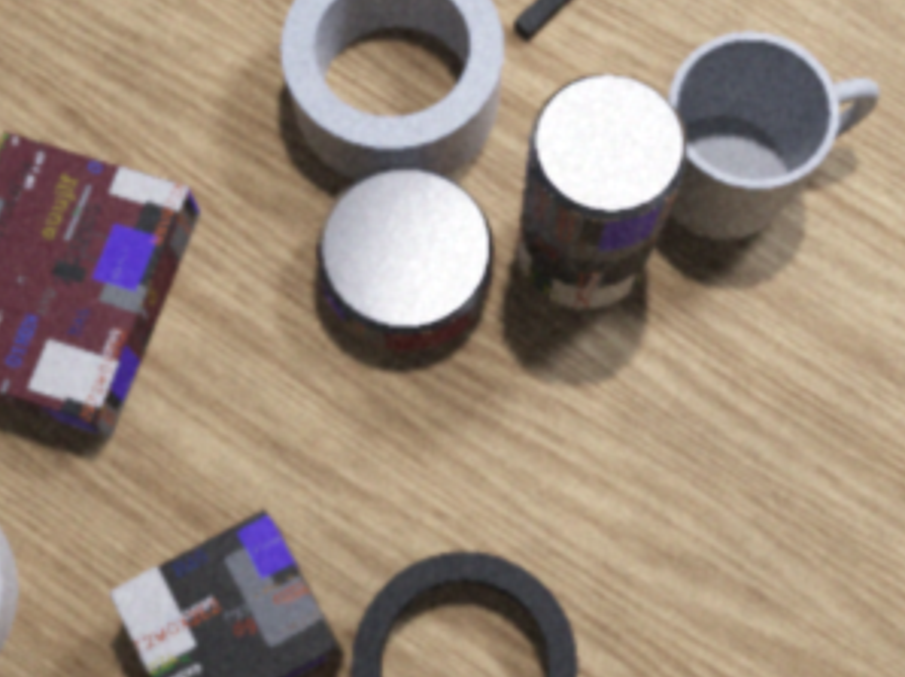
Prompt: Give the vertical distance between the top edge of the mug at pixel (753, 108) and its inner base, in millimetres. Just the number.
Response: 70

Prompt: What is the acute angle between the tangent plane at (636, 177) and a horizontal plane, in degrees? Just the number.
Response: 0

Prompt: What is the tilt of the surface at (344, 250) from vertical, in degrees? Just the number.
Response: 90

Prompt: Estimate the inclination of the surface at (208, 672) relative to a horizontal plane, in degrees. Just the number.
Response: 0

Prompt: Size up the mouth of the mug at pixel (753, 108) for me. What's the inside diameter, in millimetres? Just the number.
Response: 70

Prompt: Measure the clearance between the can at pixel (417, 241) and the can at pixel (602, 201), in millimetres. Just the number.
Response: 13

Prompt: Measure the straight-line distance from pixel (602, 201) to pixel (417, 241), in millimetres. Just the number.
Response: 118

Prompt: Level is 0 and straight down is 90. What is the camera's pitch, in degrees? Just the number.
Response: 73

